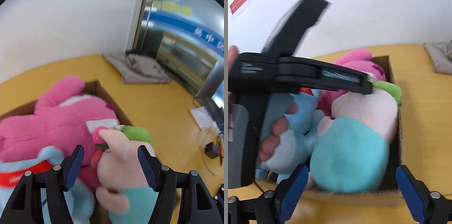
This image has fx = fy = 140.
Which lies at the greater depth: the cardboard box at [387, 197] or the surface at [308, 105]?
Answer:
The surface at [308, 105]
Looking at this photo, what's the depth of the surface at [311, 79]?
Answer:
115 millimeters
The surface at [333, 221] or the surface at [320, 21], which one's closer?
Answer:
The surface at [333, 221]
